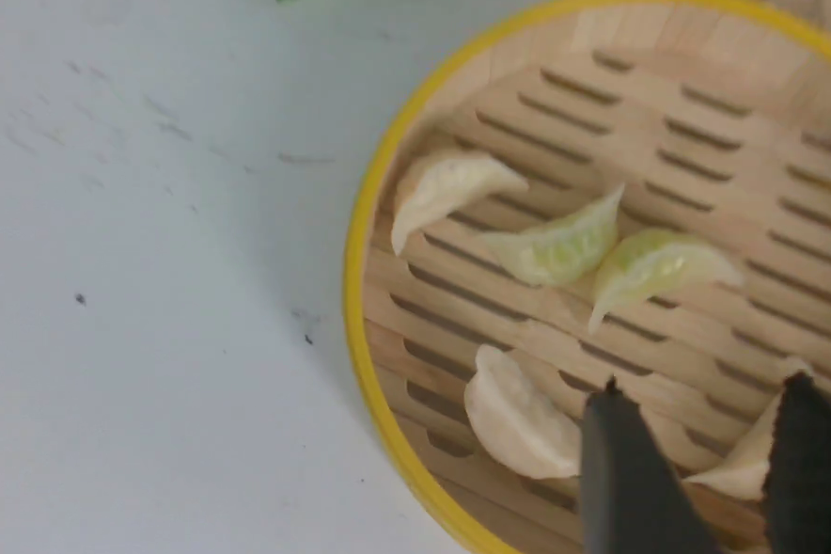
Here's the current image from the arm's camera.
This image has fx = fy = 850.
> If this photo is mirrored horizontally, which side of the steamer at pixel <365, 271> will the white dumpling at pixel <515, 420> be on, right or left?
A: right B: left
B
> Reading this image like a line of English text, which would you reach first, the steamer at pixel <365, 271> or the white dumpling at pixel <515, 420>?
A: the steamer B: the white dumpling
A
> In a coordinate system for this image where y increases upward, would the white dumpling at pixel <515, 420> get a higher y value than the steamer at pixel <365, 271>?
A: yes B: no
B
